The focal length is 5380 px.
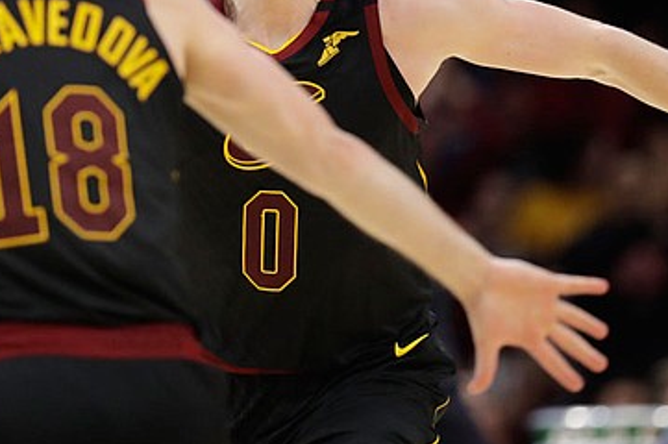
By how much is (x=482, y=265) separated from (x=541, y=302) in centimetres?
12

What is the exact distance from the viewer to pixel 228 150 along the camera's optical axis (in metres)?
13.1

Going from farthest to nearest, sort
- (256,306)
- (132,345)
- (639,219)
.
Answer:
1. (639,219)
2. (256,306)
3. (132,345)

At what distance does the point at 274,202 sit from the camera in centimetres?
1304

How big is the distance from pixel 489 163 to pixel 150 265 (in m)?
24.0

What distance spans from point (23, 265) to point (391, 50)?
13.0 ft

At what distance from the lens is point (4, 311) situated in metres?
9.09

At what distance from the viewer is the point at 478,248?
948 cm

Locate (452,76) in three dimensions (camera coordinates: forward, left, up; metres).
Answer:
(34.31, -0.76, 0.93)

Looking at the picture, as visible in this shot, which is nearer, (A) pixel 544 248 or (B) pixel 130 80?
(B) pixel 130 80

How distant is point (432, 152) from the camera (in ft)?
111

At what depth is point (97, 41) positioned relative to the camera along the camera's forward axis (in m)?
9.34

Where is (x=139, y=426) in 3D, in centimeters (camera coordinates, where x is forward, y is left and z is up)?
(902, 33, -34)

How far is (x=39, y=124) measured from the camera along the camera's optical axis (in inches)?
362

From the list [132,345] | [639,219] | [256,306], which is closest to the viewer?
[132,345]

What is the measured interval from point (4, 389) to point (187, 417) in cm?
35

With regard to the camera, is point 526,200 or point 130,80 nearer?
point 130,80

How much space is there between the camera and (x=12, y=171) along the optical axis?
30.0 ft

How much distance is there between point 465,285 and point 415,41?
3441 millimetres

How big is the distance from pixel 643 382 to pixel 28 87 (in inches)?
795

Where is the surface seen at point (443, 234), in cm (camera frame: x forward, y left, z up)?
(953, -19, -2)

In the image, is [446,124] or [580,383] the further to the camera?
[446,124]

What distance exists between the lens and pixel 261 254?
13.1m
